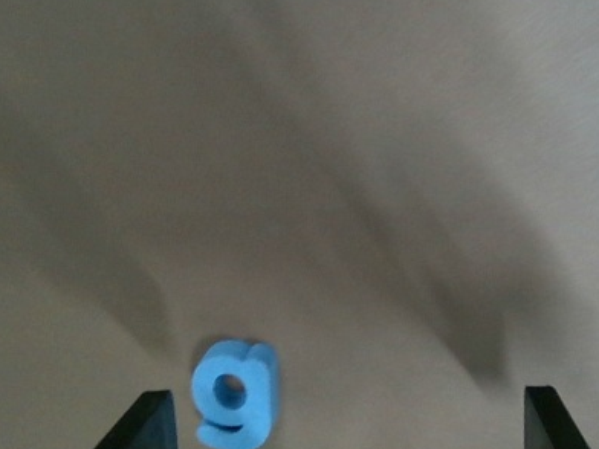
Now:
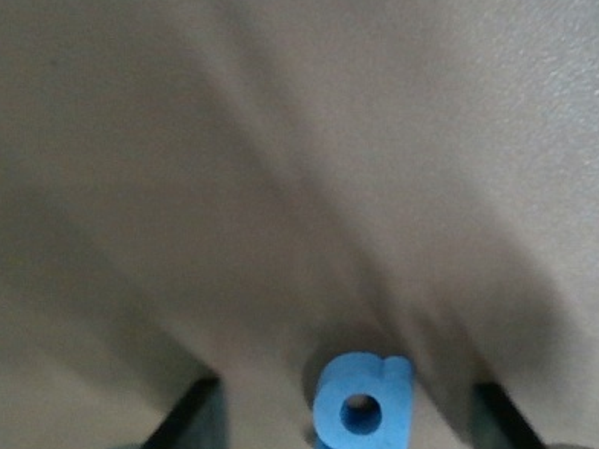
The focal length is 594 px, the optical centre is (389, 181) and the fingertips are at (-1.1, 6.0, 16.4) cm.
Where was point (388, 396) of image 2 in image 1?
[251, 378]
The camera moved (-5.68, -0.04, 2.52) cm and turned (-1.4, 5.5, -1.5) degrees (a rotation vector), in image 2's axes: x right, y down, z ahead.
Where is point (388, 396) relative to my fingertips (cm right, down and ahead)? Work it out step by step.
In image 1: (251, 378)
Lens distortion: small
With the camera's turn undone = (251, 378) rotated by (1.4, -5.5, 1.5) degrees = (186, 363)
Parallax in x = 186 − 388 = -202 px
Pixels from centre = 186 − 389 = -203 px
Depth = (focal length × move right − pixels from centre × move ahead) / parallax = (594 × (-5.68) − (-203) × 2.52) / (-202) = (-3373.92 − (-511.56)) / (-202) = -2862.36 / (-202) = 14.2 cm
Right of the camera = (x − centre x) × depth / focal length = (388 − 389) × 14.2 / 594 = 0.0 cm
Down from the camera = (y − centre y) × depth / focal length = (396 − 181) × 14.2 / 594 = 5.1 cm
Offset = (right, down, depth) − fingertips = (0.0, 5.1, 14.2) − (-1.1, 6.0, 16.4) = (1.1, -0.9, -2.2) cm
Between the fingers? maybe
